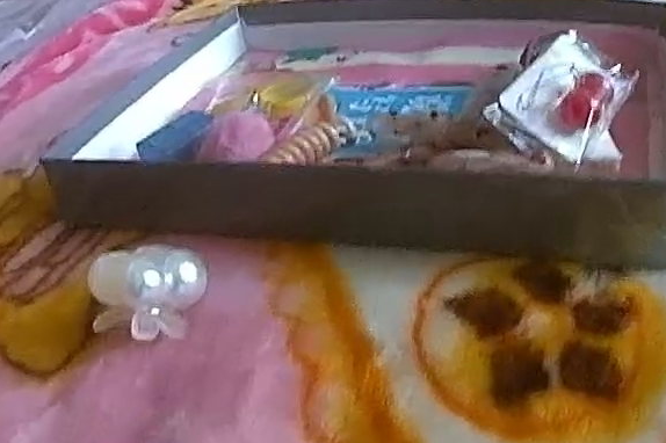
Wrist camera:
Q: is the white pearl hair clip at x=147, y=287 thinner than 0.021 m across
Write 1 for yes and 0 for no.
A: 0
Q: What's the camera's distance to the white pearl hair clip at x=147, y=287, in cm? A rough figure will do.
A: 25 cm
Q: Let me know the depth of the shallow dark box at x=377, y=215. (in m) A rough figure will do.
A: 0.28 m
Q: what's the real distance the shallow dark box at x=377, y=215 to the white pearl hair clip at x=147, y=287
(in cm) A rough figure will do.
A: 9 cm
